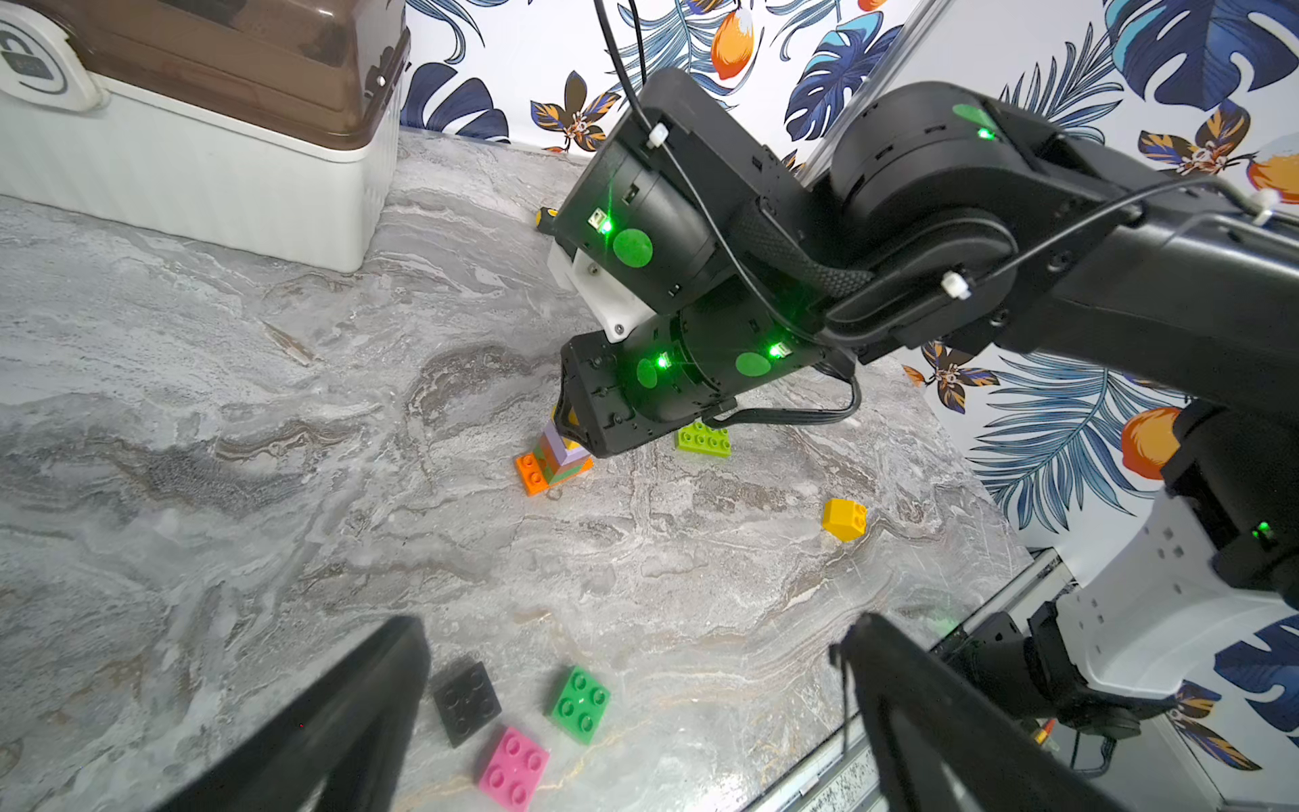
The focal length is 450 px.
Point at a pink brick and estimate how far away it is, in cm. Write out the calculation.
Location: (516, 768)
Edge pixels: (491, 759), (539, 783)
Size in the image = √((539 - 491)² + (783 - 759)²) = 54 px
True size ≈ 3.3 cm
Depth = focal length · true size / size in the image = 450 · 3.3 / 54 = 27.5 cm
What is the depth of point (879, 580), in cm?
49.5
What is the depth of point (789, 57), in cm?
70.5
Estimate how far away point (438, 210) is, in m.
0.50
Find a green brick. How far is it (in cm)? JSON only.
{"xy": [584, 700], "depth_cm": 30.8}
